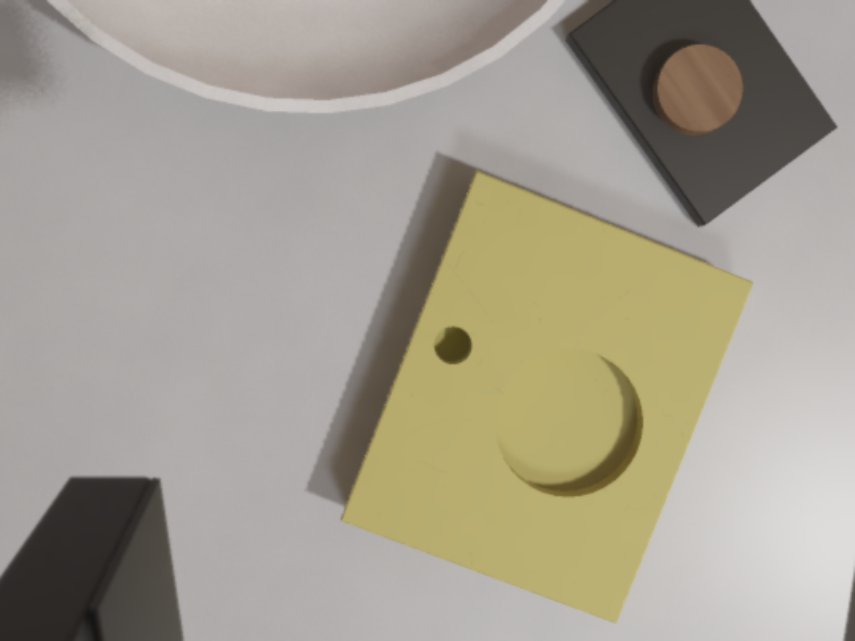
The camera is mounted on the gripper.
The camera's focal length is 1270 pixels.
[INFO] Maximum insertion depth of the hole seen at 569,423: 1 centimeter
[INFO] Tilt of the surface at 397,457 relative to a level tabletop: 0°
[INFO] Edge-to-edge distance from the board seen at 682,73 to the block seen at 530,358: 1 centimeter
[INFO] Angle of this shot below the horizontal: 88°
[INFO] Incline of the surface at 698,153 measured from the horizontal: 0°
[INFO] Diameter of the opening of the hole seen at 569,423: 4 centimeters
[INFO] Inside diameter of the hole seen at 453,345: 1 centimeter
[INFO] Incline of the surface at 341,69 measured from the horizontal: 51°
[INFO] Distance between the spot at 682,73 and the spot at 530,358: 8 centimeters
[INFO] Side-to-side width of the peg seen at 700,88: 2 centimeters
